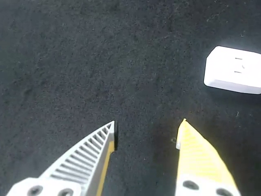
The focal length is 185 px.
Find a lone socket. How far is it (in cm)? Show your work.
Location: (232, 69)
Opposite edges: (230, 90), (238, 49)
Apparent size = √((238 − 230)² + (90 − 49)²) = 42 px
Physical size ≈ 3.4 cm
Depth = focal length × physical size / apparent size = 185 × 3.4 / 42 = 15.0 cm
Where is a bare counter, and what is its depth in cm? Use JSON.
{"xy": [82, 61], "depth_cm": 19.2}
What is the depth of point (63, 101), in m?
0.184
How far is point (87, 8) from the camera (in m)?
0.208
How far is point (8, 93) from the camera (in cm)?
19.7
